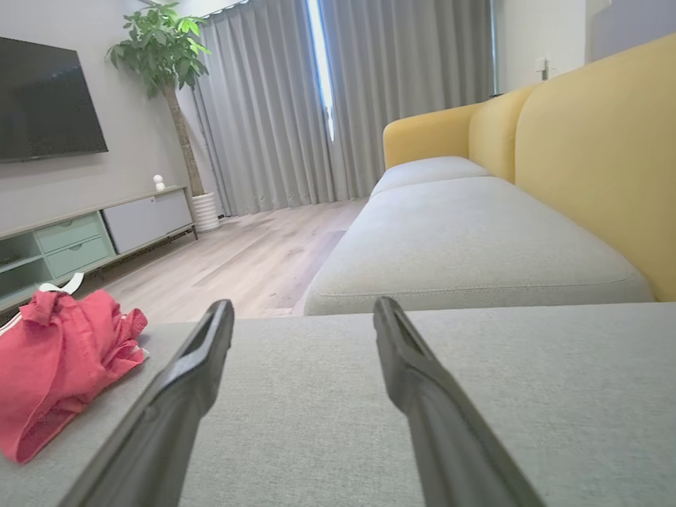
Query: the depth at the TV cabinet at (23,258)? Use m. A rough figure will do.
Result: 1.7m
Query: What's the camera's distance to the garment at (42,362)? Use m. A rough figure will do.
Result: 0.3m
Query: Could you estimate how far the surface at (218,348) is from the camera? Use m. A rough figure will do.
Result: 0.1m
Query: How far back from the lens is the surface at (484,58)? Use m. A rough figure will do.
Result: 3.2m
